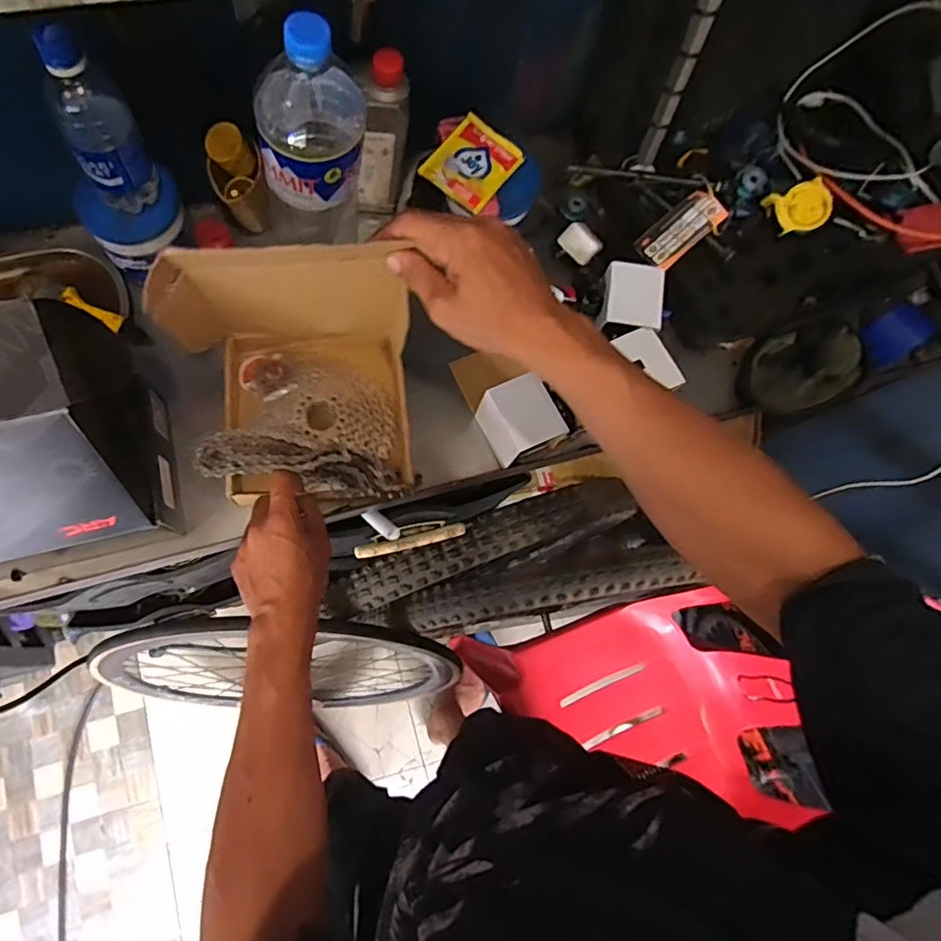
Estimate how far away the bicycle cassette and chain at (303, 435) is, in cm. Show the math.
Edges: (199, 445), (411, 484)
True span ≈ 22.8 cm
Apparent span = √((411 − 199)² + (484 − 445)²) = 216 px
Focal length ≈ 570 px
Distance = focal length × true span / apparent span = 570 × 22.8 / 216 = 60.2 cm
